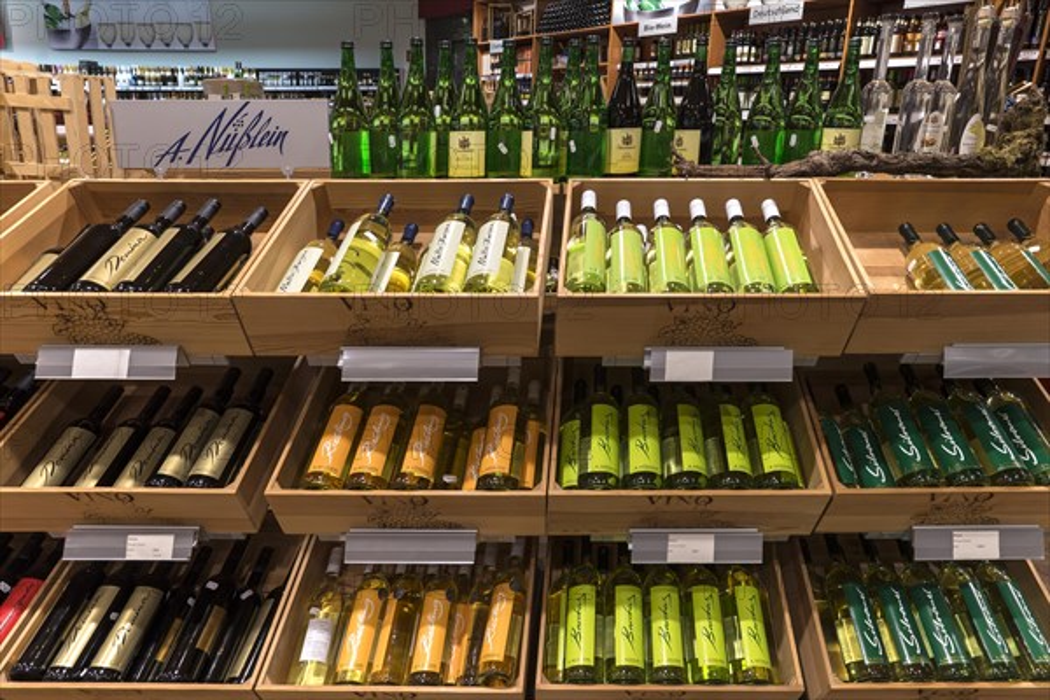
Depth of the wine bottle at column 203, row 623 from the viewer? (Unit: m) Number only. 1.65
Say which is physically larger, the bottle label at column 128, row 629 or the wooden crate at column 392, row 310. wooden crate
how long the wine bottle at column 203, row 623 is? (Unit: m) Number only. 0.29
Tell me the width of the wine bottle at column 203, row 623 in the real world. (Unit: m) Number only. 0.07
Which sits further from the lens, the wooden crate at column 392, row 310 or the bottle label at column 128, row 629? bottle label
